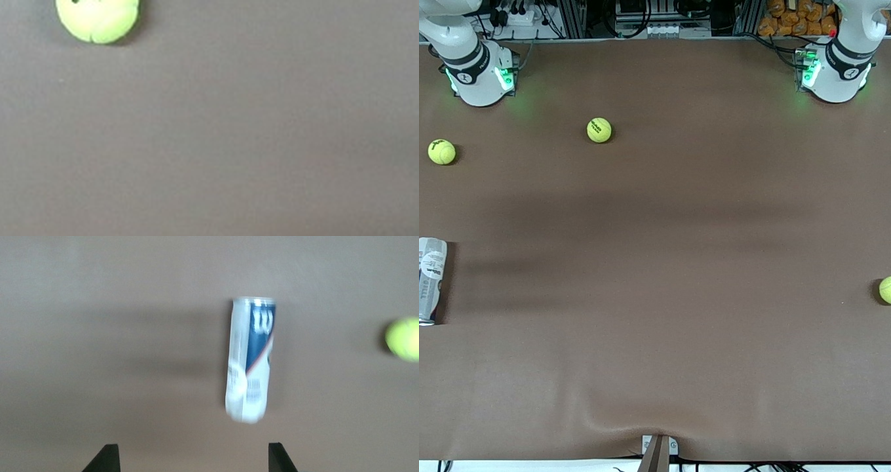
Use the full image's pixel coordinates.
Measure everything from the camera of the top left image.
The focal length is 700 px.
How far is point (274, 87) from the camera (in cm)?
63.6
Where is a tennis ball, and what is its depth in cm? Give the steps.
Pixel: (99, 2)
Edges: (56, 2), (139, 2)
Size in the image = 139 - 56 = 83 px
Physical size ≈ 6.8 cm
Depth = focal length * physical size / size in the image = 700 * 6.8 / 83 = 57.3 cm
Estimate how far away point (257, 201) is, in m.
0.655
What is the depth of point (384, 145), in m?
0.644
